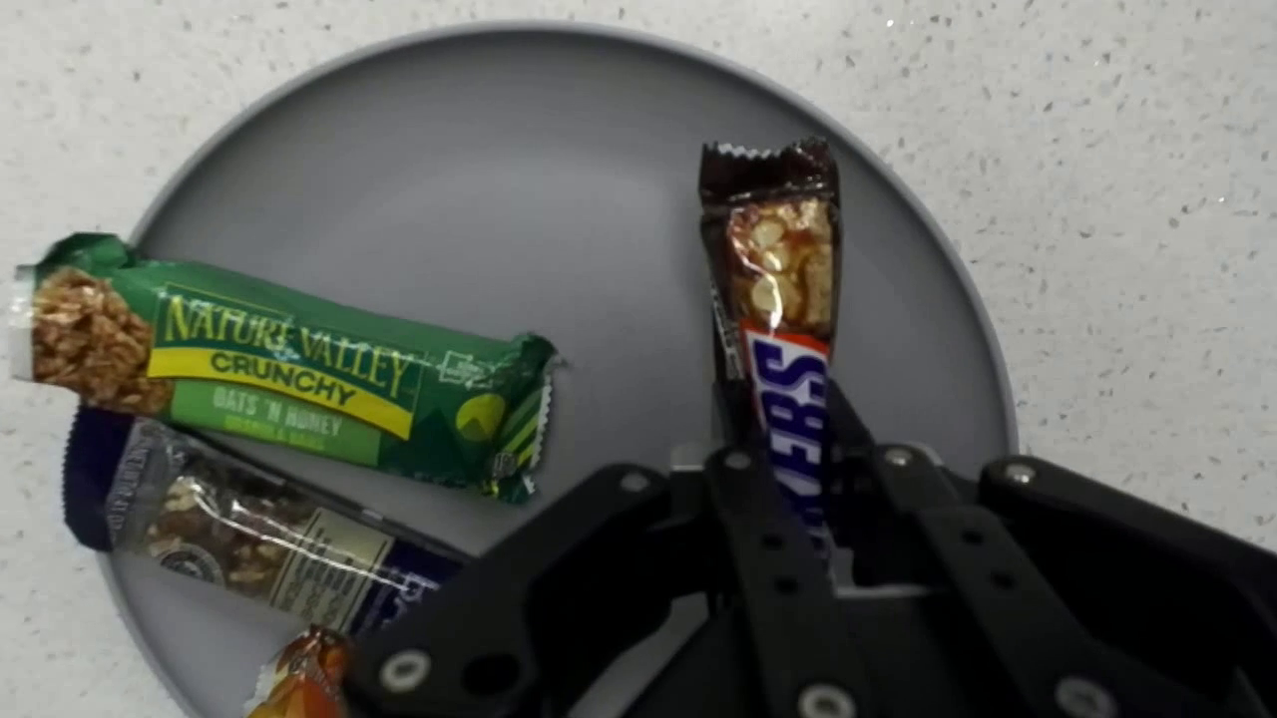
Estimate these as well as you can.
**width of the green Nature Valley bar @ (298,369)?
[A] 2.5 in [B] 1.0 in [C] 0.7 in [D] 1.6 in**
D

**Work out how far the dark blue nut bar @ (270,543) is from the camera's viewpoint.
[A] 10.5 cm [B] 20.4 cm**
B

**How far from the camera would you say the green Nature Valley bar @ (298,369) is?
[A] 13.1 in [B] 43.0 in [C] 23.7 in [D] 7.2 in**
D

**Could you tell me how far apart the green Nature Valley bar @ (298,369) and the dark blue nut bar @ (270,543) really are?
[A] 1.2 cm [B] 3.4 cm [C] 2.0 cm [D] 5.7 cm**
D

